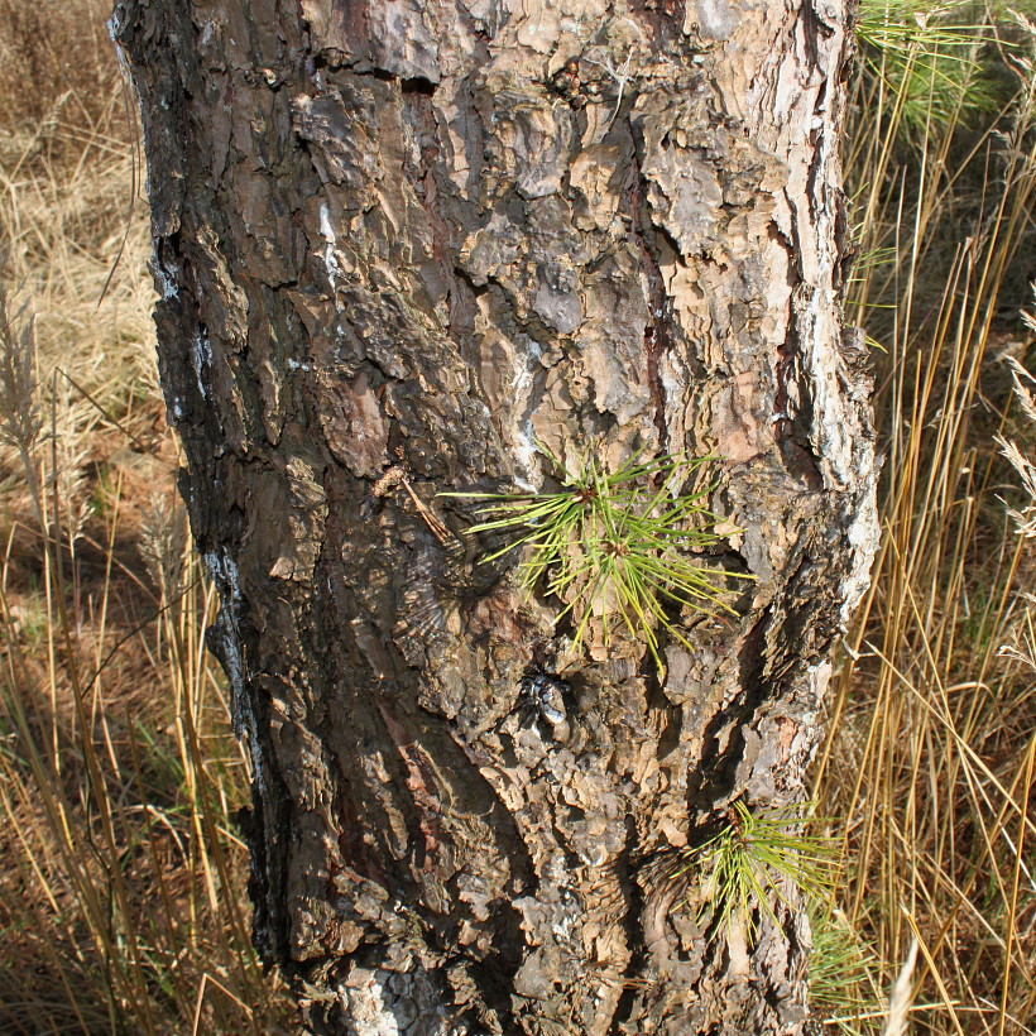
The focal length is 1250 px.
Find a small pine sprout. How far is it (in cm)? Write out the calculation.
Position in the image: (614, 545)
Endpoints: (440, 494), (751, 578)
Span in pixels = √((751 - 440)² + (578 - 494)²) = 322 px
Physical span ≈ 13.0 cm
Distance from the camera = focal length × physical span / span in pixels = 1250 × 13.0 / 322 = 50.5 cm
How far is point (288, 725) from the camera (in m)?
0.581
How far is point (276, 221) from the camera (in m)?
0.504
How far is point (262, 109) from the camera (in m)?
0.494
